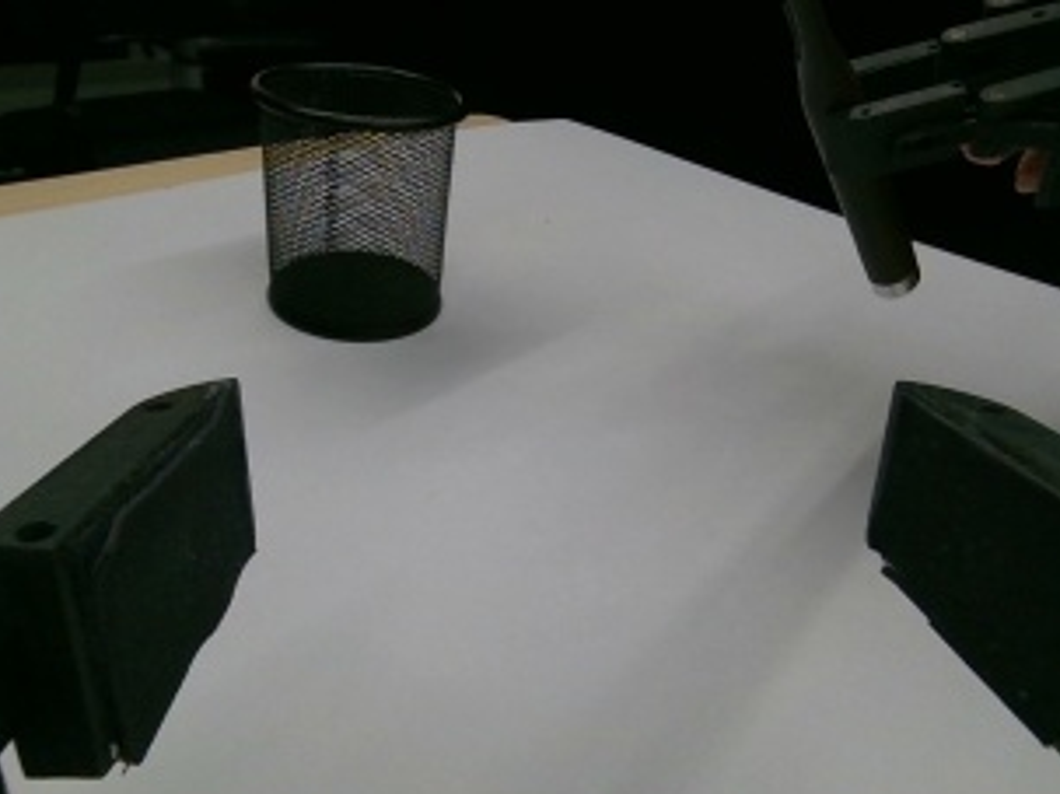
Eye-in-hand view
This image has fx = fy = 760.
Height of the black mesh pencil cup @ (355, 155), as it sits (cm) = 9.9
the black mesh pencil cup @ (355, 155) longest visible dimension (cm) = 12.9
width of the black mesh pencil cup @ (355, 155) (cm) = 7.5
